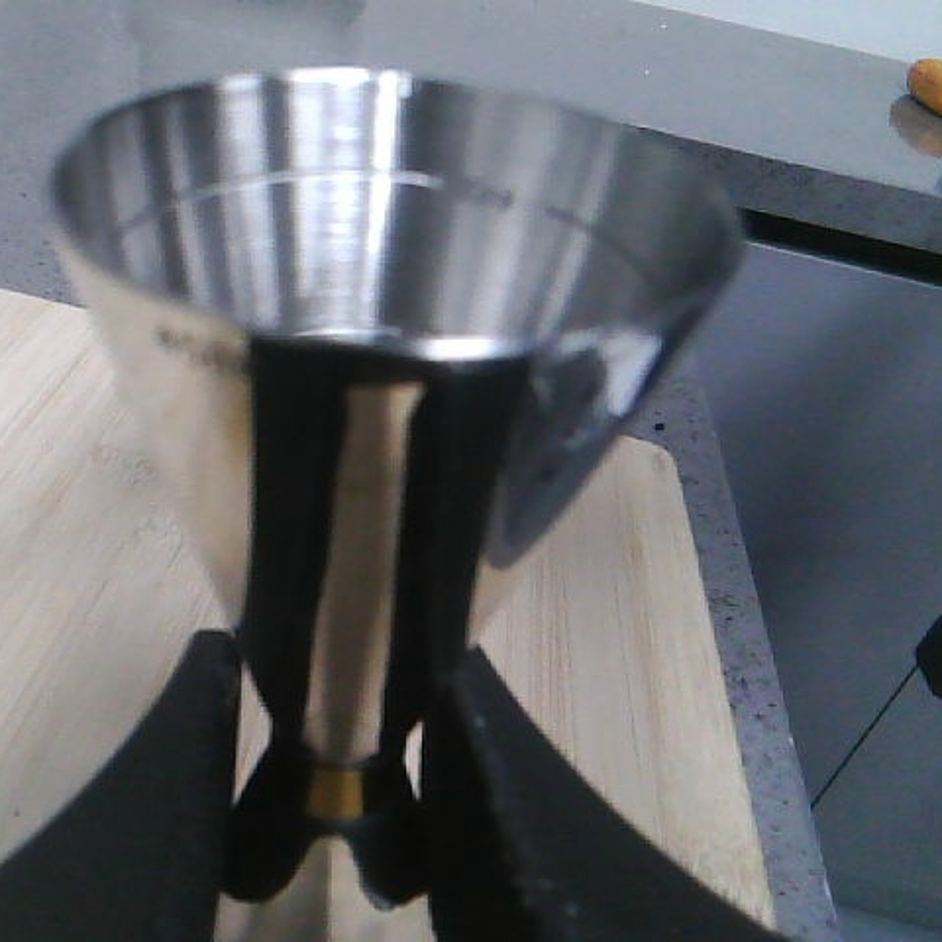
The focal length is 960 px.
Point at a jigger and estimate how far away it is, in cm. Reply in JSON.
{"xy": [387, 299], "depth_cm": 12.8}
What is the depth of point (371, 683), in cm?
9.5
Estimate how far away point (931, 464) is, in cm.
76.1
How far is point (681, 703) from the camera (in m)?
0.231
